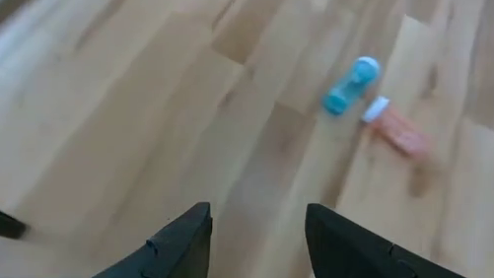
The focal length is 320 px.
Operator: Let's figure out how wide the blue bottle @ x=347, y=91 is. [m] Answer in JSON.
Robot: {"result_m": 0.025}
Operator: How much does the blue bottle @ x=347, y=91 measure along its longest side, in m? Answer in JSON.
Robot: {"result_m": 0.067}
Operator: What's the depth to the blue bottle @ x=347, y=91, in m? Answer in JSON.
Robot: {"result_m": 0.301}
